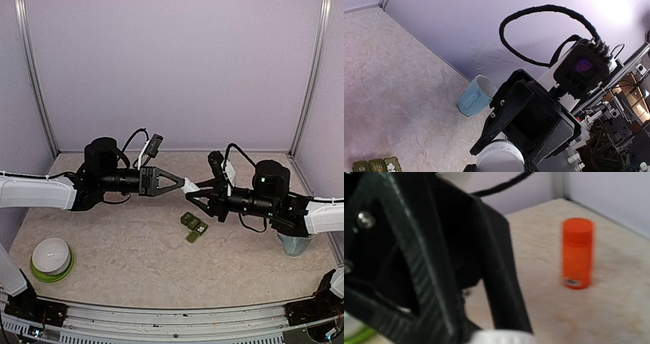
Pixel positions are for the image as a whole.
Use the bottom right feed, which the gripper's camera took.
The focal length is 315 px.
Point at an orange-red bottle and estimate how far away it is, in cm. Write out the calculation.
Location: (578, 252)
Edge pixels: (578, 217), (578, 289)
Span in pixels = 289 − 217 = 72 px
True span ≈ 11.6 cm
Depth = focal length × true span / span in pixels = 315 × 11.6 / 72 = 50.8 cm
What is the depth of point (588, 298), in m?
0.490
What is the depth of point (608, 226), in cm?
68.0
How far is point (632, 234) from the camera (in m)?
0.639
